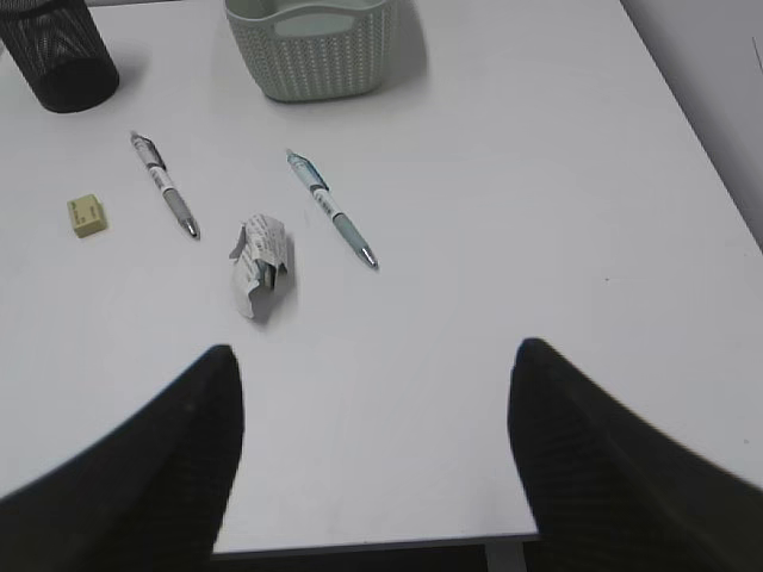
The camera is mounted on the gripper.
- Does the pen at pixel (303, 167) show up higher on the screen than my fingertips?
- yep
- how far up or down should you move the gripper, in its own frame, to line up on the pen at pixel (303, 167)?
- down: 53 mm
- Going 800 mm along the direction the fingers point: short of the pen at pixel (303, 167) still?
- nope
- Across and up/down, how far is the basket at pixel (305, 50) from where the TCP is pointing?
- left: 52 mm and up: 33 mm
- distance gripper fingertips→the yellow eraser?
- approximately 411 mm
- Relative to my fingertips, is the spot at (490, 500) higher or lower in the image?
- lower
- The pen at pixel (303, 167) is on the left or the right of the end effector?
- left
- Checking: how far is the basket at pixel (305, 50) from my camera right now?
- approximately 489 mm
